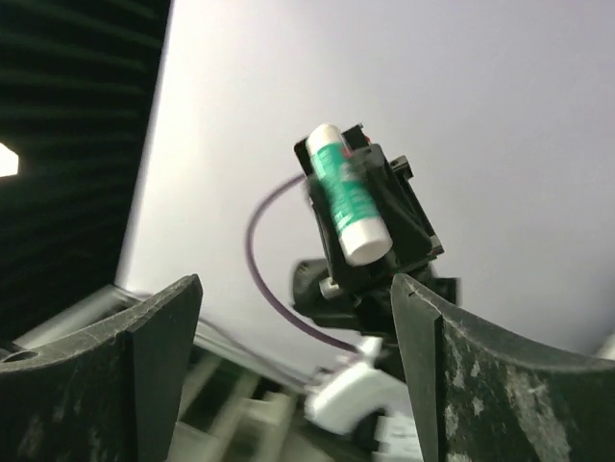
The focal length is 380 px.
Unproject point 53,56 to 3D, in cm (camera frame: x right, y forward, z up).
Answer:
(-99.2, 143.5, 68.3)

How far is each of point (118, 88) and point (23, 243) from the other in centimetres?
86.4

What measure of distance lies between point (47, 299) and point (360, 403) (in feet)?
6.971

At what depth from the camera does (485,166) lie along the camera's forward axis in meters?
0.623

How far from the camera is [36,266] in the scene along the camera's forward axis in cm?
189.8

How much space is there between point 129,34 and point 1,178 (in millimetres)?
813

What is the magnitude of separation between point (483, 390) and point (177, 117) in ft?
2.467

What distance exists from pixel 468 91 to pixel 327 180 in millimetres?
527

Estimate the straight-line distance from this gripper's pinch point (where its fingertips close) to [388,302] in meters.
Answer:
0.179

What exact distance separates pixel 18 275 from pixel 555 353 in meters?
2.301

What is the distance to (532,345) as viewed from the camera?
78 mm

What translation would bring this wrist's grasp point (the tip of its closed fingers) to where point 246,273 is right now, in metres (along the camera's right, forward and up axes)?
(-0.127, 0.635, -0.064)

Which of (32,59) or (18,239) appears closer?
(32,59)

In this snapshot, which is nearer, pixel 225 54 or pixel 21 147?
pixel 225 54

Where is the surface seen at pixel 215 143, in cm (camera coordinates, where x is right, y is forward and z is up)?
(-18.0, 71.5, 17.1)

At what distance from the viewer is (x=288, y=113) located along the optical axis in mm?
669

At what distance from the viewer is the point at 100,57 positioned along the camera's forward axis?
1598 millimetres

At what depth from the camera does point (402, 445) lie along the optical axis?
466mm

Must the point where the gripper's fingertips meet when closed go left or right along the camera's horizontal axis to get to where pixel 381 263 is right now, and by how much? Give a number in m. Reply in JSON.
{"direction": "right", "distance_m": 0.048}

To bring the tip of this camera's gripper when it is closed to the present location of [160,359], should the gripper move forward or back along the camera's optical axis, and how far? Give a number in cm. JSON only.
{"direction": "back", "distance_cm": 4.1}

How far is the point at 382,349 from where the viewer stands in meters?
0.353

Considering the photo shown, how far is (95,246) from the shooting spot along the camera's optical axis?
2.082 m

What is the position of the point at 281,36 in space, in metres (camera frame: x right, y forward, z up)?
(-0.050, 0.635, 0.335)

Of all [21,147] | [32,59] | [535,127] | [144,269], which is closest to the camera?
[535,127]

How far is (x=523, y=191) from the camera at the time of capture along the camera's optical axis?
2.037ft

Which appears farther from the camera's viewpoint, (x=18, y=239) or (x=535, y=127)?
(x=18, y=239)

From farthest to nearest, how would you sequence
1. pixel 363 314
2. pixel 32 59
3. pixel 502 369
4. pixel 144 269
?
pixel 32 59 → pixel 144 269 → pixel 363 314 → pixel 502 369
